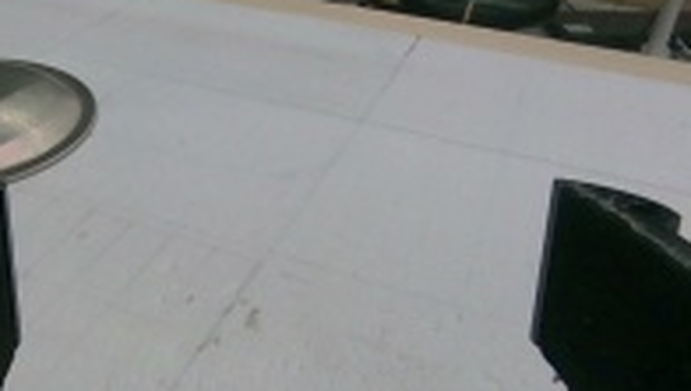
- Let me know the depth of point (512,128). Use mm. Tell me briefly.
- 420mm, roughly.
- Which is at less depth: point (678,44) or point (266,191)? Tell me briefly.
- Pretty sure it's point (266,191).
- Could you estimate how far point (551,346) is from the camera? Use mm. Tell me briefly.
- Point (551,346) sits about 109mm away.
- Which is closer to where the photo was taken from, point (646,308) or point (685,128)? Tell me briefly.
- It looks like point (646,308) is nearer.
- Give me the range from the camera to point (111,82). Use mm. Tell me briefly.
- Roughly 423mm.
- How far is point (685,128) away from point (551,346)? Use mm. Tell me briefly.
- It's about 365mm.
